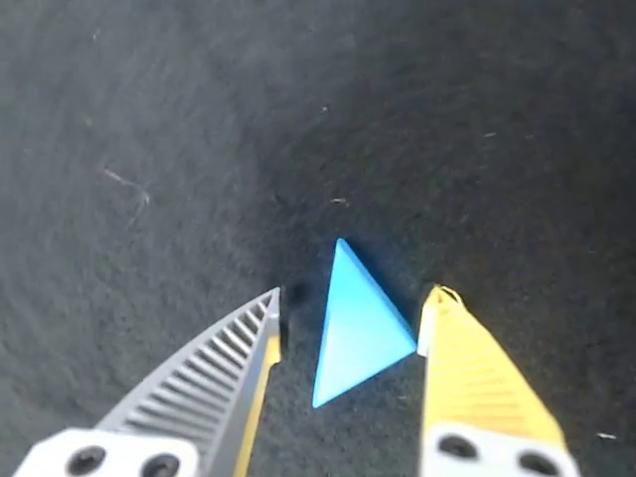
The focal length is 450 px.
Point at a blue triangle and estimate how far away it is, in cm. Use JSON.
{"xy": [368, 337], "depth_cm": 10.8}
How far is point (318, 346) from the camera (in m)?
0.115
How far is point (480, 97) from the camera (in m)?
0.091
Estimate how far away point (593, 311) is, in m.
0.102
